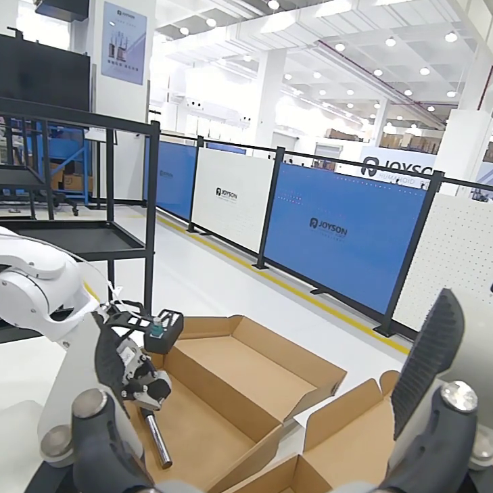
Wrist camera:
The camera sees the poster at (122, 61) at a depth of 258.1 cm.
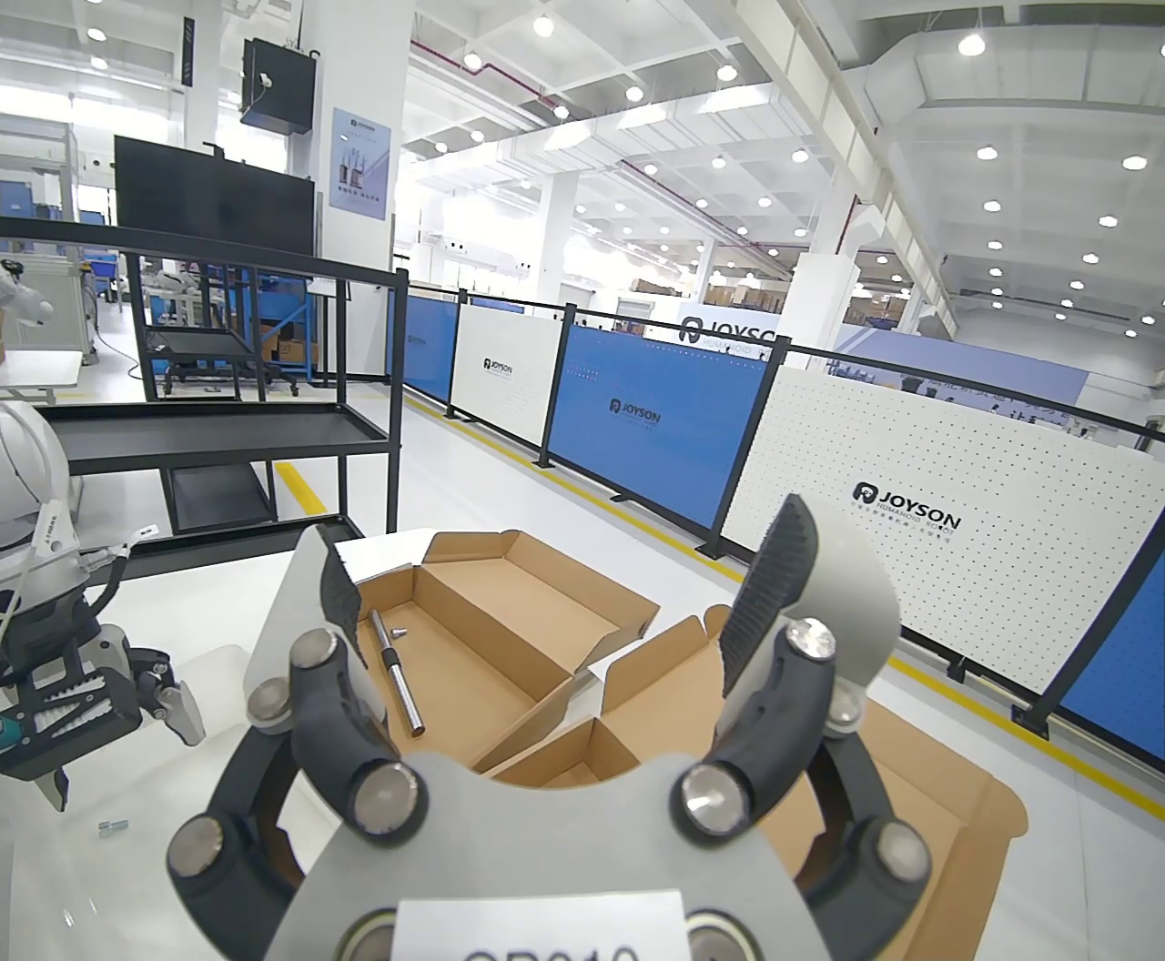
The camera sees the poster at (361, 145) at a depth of 250.7 cm.
